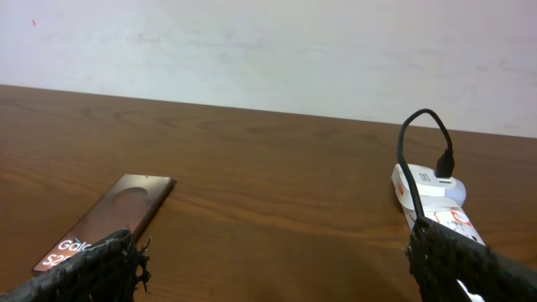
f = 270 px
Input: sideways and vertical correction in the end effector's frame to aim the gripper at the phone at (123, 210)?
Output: left: 0.172 m, down: 0.130 m
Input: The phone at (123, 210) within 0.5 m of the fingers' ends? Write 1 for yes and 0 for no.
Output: 1
